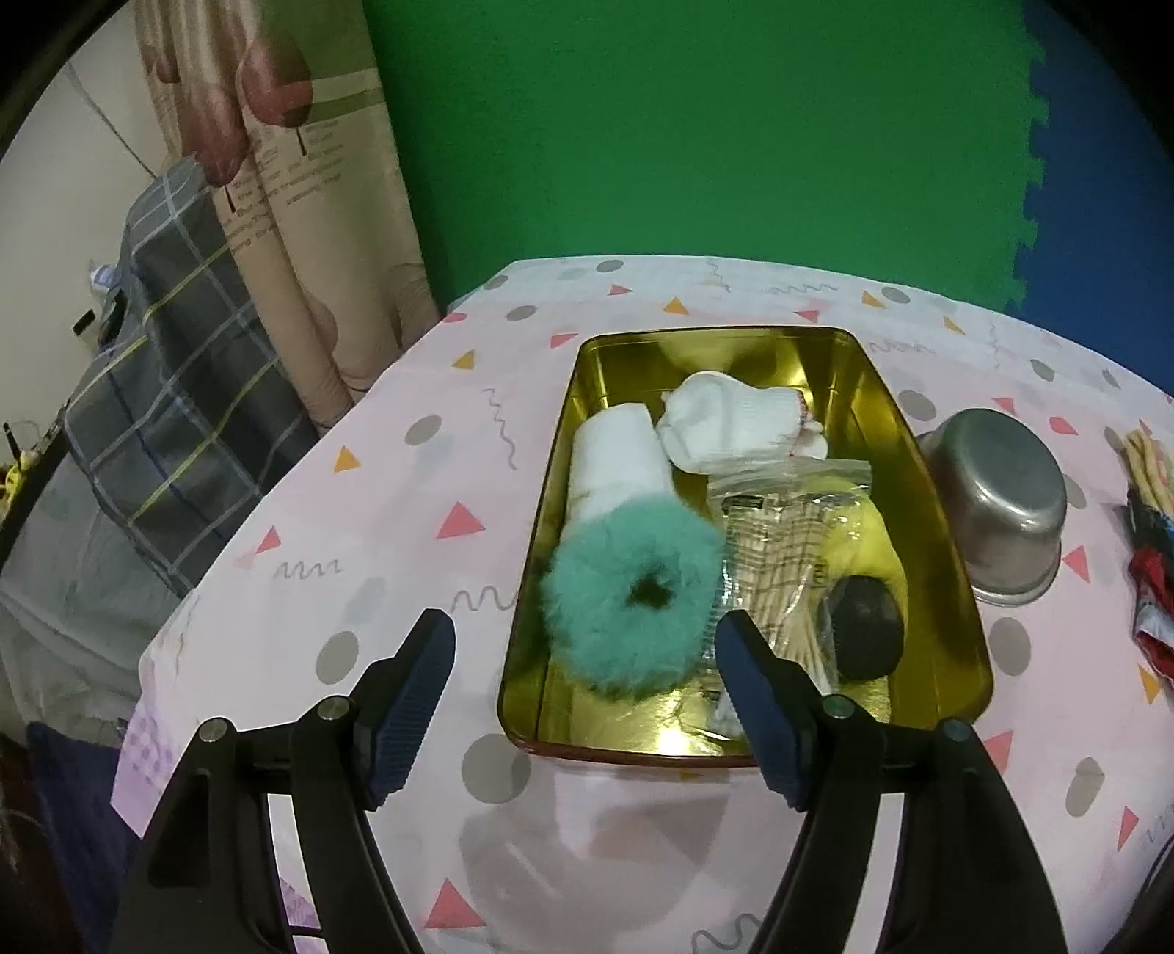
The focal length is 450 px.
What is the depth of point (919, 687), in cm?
14.1
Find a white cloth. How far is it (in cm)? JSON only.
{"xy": [719, 425], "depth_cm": 21.5}
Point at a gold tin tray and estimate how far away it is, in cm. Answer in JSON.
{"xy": [548, 713], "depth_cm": 17.3}
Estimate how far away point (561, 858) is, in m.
0.136
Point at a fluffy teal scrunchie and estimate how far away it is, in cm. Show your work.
Pixel: (629, 588)
Edge pixels: (605, 691), (649, 497)
Apparent size = sqrt((649 - 605)^2 + (691 - 497)^2) = 199 px
True size ≈ 8.0 cm
Distance = focal length * true size / apparent size = 450 * 8.0 / 199 = 18.1 cm
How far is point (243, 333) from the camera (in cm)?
53.6
